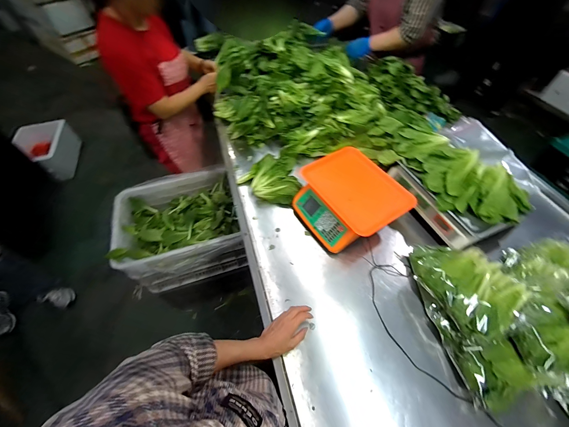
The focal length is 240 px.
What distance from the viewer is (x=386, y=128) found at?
925mm

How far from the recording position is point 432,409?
1.659 feet

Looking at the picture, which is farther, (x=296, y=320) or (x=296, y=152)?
(x=296, y=152)

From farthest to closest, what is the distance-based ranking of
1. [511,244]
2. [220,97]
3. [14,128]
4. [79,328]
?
1. [14,128]
2. [79,328]
3. [220,97]
4. [511,244]

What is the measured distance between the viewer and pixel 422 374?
1.771 feet

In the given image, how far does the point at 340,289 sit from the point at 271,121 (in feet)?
2.284

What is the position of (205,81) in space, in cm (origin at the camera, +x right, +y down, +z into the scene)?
(-34.8, -58.1, 105.7)

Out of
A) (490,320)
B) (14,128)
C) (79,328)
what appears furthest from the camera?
(14,128)

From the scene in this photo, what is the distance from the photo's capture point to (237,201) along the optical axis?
813 millimetres

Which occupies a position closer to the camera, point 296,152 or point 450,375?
point 450,375

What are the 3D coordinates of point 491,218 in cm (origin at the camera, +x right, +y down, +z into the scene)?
(56.2, 1.4, 65.2)

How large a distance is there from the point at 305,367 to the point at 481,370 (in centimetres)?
37.3

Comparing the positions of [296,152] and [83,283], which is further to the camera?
[83,283]

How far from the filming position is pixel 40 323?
44.89 inches

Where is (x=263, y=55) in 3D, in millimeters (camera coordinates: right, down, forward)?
(-115, -848, 1292)

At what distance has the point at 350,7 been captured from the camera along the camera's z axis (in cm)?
132.5

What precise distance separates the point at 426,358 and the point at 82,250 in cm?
182.8

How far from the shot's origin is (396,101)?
3.704ft

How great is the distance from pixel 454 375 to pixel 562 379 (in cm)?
19.9

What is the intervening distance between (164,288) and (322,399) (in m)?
0.855

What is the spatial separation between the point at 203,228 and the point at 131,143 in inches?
51.98

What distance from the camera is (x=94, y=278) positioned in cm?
127.2

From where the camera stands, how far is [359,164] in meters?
0.754
